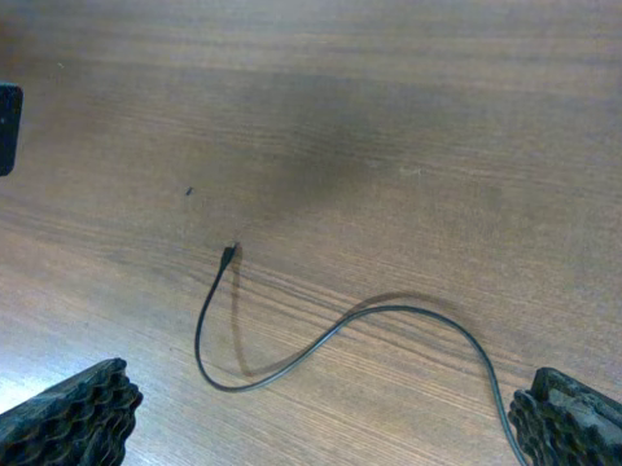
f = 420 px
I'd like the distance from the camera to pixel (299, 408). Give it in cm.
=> I'd say 37.0 centimetres.
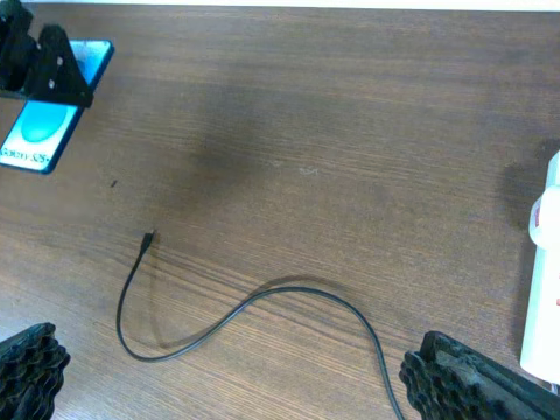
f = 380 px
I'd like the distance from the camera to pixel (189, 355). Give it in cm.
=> I'd say 38.1 centimetres.
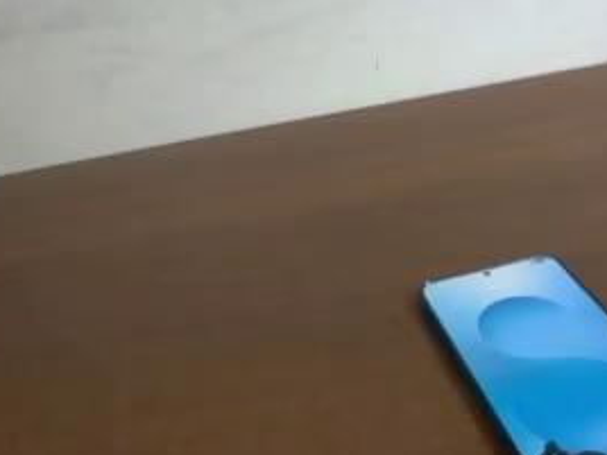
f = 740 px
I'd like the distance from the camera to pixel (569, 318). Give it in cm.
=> I'd say 36.0 centimetres.
